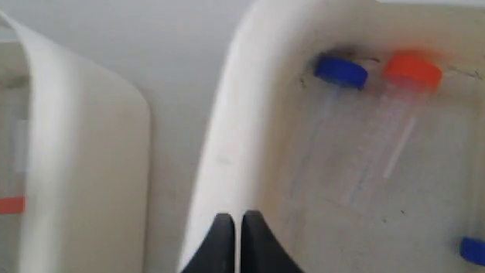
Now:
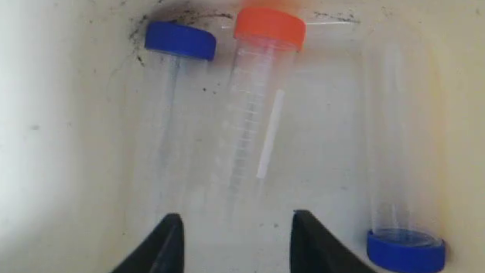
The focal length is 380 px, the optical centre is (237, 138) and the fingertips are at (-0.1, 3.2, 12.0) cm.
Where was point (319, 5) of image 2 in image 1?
[455, 61]
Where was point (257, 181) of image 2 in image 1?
[379, 182]
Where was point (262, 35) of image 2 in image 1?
[409, 76]
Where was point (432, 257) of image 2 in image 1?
out of view
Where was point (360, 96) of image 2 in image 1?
[474, 133]
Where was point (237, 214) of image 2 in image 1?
[357, 206]
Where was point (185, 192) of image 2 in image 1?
[322, 182]
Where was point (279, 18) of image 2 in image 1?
[426, 65]
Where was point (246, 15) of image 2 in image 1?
[398, 61]
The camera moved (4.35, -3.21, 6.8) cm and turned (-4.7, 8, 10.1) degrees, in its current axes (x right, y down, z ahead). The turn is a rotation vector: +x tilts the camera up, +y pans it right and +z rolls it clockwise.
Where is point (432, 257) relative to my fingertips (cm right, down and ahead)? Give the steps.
Match in image 1: out of view, so can't triangulate
Depth ≈ 18.7 cm
Right of the camera = (x - centre x) * depth / focal length = (432 - 237) * 18.7 / 380 = 9.6 cm
Down from the camera = (y - centre y) * depth / focal length = (257 - 138) * 18.7 / 380 = 5.9 cm
From the fingertips = (right, down, depth) - fingertips = (9.6, 5.9, 18.7) - (-0.1, 3.2, 12.0) = (9.7, 2.7, 6.7) cm
Would closing now pinch that exact spot? no
